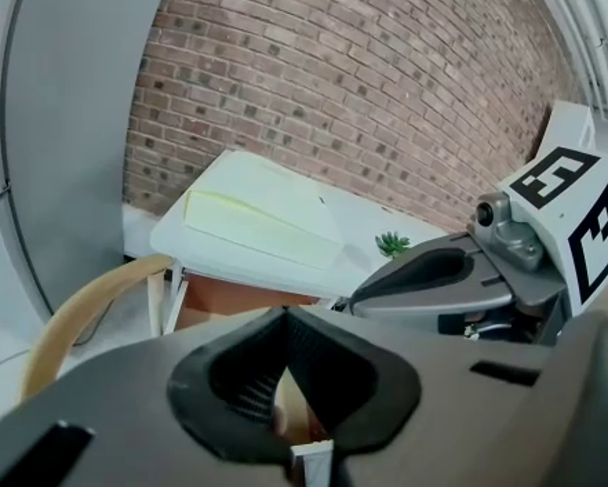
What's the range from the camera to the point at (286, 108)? 66.9 centimetres.
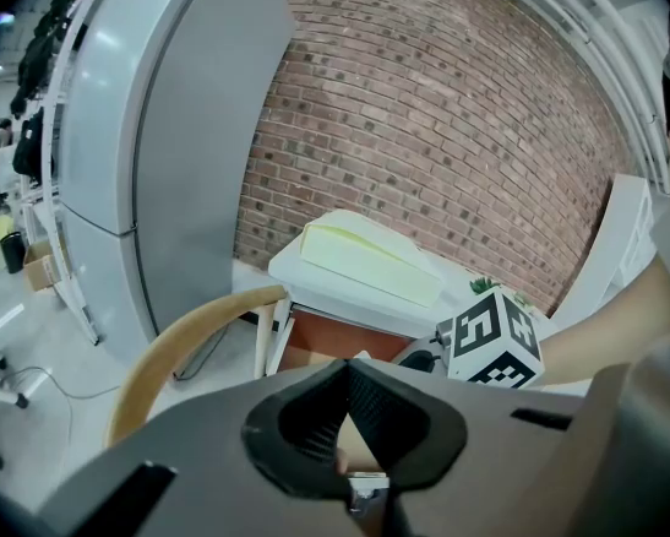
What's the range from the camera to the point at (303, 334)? 41.4 centimetres.
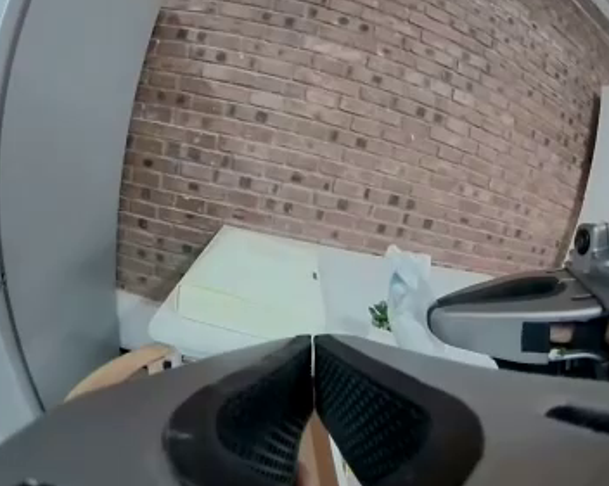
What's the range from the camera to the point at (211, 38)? 72.7 centimetres.
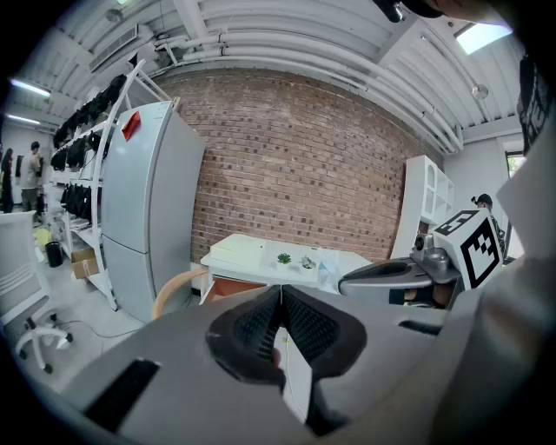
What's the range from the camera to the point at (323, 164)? 115.9 centimetres.
